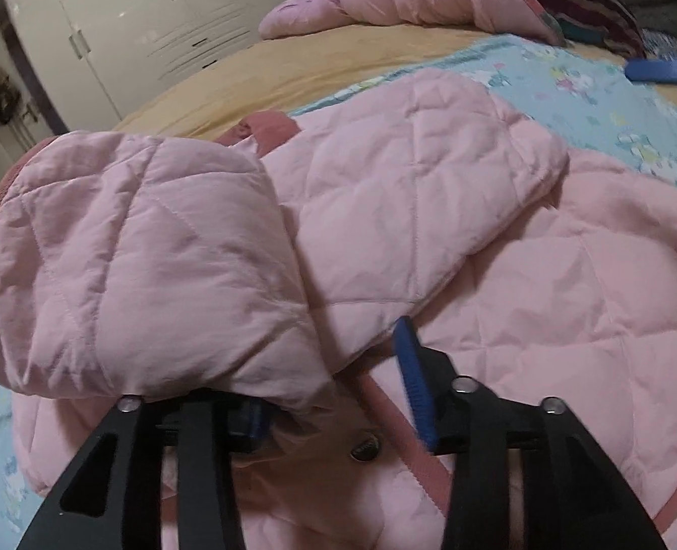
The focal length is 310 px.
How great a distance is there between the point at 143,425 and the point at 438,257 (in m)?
0.13

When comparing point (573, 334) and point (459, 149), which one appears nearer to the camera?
point (573, 334)

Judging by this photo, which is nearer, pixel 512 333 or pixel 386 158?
pixel 512 333

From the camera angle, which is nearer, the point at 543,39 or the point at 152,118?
the point at 543,39

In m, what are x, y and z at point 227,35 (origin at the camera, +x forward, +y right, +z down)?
(1.735, -0.864, -1.804)

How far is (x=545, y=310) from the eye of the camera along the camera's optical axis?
0.13 m

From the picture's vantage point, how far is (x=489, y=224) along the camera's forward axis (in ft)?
0.48

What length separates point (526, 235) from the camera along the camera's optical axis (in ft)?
0.51

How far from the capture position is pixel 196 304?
0.09m

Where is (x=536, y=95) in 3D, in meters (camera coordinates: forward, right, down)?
(0.287, 0.253, -0.223)

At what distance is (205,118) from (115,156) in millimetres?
502

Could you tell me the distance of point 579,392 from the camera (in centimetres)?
9.7

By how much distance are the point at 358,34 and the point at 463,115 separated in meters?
0.82

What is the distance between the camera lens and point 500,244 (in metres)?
0.16

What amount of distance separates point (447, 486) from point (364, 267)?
10.8 cm

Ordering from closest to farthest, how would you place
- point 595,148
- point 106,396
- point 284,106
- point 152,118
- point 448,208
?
point 106,396 → point 448,208 → point 595,148 → point 284,106 → point 152,118

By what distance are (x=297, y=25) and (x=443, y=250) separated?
134.4 cm

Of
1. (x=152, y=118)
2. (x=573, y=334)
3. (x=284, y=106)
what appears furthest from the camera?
(x=152, y=118)

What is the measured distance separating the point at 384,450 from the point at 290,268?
0.289 ft

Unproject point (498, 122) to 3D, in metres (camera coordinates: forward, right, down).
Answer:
(0.204, 0.130, -0.121)

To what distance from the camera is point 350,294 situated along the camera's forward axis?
0.490ft

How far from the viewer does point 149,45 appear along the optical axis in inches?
56.95

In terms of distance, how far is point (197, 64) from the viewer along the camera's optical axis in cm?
176.1
